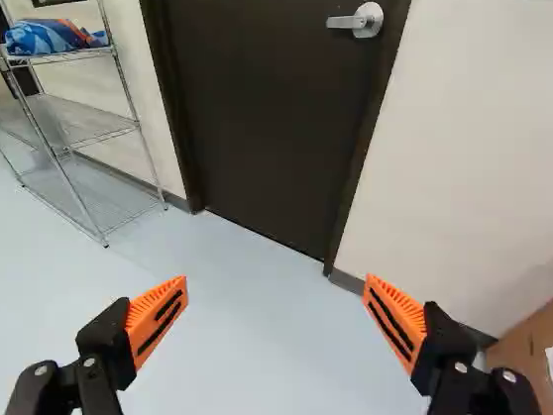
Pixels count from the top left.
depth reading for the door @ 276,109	961mm.
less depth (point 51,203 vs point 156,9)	Point 156,9.
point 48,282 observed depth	1097mm.
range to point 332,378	825mm.
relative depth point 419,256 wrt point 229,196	-523mm.
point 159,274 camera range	1174mm.
